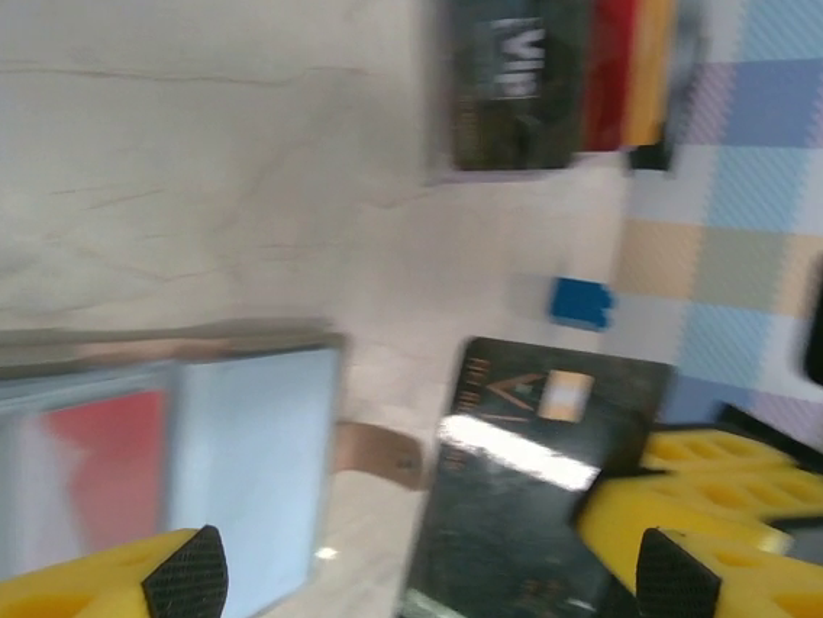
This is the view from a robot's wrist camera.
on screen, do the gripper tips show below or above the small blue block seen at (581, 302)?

below

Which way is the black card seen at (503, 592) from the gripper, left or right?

right

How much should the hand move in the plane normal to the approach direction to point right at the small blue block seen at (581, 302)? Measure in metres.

right: 0.120 m / down: 0.092 m

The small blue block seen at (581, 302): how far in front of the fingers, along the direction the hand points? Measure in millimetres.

341 mm

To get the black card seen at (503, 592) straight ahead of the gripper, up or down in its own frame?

down

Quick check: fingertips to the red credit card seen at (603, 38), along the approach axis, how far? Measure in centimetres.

22.8 cm

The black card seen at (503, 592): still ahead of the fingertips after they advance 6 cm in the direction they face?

no

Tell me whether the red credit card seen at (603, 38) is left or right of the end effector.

right

